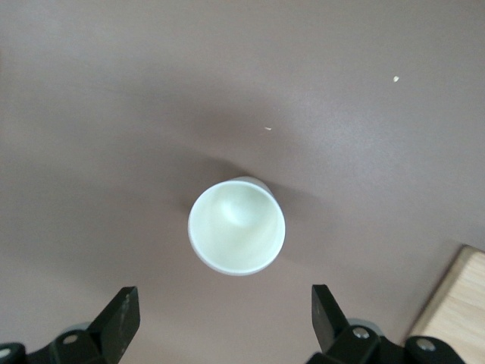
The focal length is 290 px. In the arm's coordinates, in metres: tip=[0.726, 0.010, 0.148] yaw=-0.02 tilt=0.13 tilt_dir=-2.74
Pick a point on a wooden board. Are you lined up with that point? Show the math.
Wooden board: pixel (455, 303)
Where the gripper would land: (249, 216)
Error right in the picture ≈ 0.208 m
Error up in the picture ≈ -0.085 m
Picture right, in the arm's axes = (cos(yaw), sin(yaw)) = (cos(-0.02), sin(-0.02)) = (1.000, -0.020)
Picture up, in the arm's axes = (-sin(yaw), cos(yaw)) = (0.020, 1.000)
Move = error right · picture right + error up · picture up = 0.208 · (1.000, -0.020) + (-0.085) · (0.020, 1.000) = (0.206, -0.089) m
Target = tip + move = (0.726, 0.010) + (0.206, -0.089) = (0.932, -0.079) m
Length of the move = √(0.206² + (-0.089)²) = 0.224 m
Lined up (within 0.02 m)? 0.224 ≥ 0.02, so no
